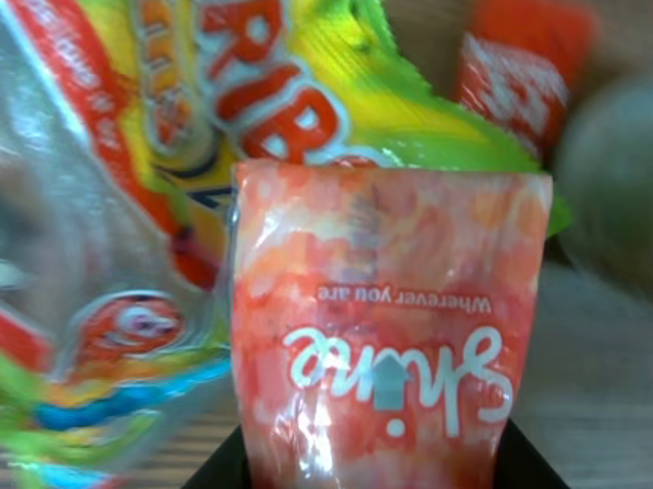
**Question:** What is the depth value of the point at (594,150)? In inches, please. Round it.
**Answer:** 5in

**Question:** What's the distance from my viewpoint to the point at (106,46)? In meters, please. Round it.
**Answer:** 0.13m

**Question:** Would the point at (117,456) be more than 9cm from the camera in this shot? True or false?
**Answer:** true

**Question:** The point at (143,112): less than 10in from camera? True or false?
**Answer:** true

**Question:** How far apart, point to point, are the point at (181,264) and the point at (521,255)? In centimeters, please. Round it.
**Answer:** 10cm

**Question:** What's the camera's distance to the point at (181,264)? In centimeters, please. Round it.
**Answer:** 14cm

